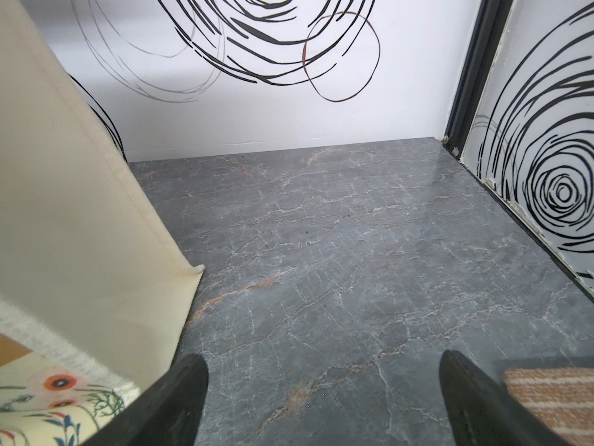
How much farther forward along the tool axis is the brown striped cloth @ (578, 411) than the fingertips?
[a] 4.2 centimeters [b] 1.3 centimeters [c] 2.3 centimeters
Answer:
c
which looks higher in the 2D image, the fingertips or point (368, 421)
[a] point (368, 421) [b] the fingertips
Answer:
b
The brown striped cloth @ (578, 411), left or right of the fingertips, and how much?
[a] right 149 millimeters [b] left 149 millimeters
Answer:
a
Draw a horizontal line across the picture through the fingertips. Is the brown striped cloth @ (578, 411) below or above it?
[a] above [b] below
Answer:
b
